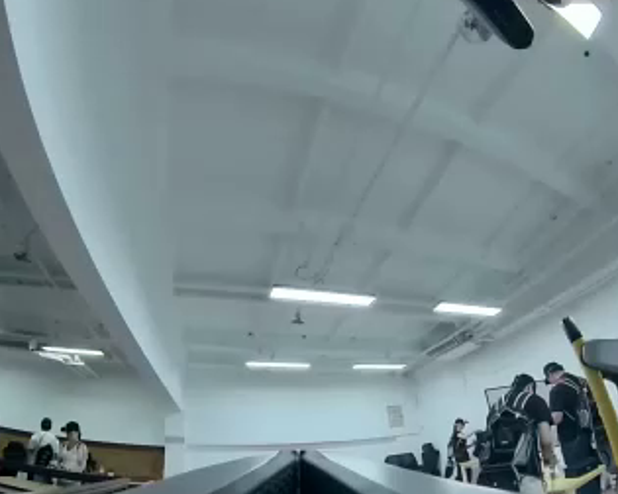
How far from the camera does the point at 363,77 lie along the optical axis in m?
2.46

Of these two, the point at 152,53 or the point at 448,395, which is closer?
the point at 152,53

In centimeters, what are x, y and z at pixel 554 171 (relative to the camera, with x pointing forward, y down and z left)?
(318.5, -107.8, -303.5)

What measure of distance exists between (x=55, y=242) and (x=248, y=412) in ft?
18.52

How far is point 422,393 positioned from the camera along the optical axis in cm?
648.0

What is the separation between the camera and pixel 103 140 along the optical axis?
146.5cm

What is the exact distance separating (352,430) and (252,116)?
6448mm

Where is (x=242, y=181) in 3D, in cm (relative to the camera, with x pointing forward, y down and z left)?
(317.2, -71.7, 70.5)

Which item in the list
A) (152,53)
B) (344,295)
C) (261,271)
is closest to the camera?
(152,53)

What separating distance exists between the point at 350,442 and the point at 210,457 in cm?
314.3

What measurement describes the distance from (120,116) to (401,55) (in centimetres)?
216.5

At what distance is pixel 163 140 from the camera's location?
8.462 feet

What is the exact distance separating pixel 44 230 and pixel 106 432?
589.9cm

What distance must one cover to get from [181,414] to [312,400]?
9.677 ft

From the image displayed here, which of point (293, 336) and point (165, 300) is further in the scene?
point (293, 336)

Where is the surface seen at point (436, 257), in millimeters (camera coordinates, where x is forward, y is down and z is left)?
(4115, 112, -1829)

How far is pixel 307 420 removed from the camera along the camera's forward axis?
5800mm

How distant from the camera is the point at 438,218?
12.592ft

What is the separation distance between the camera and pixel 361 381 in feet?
21.70

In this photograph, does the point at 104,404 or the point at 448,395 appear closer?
the point at 104,404

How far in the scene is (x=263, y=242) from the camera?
3.81 m

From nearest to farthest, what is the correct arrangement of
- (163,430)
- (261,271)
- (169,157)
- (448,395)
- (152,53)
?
(152,53)
(169,157)
(261,271)
(163,430)
(448,395)

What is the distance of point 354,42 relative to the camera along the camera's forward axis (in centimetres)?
223.6
